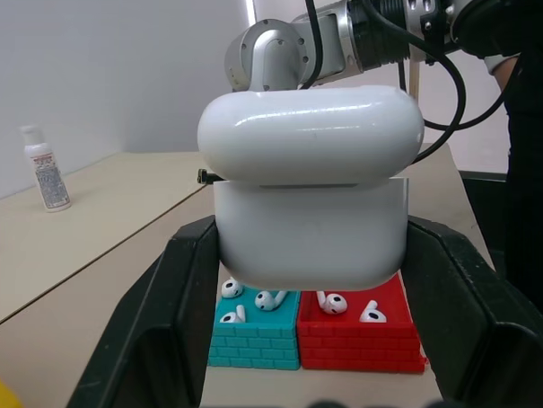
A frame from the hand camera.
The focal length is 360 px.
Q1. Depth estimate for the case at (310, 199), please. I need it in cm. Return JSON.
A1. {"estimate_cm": 8.7}

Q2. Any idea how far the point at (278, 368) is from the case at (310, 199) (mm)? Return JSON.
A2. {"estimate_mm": 162}

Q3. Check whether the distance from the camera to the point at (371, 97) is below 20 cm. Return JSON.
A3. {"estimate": true}

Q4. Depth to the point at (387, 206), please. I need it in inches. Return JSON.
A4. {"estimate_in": 3.3}

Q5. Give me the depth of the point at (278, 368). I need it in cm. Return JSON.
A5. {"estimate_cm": 21.4}

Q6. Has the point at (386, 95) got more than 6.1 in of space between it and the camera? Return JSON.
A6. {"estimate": false}

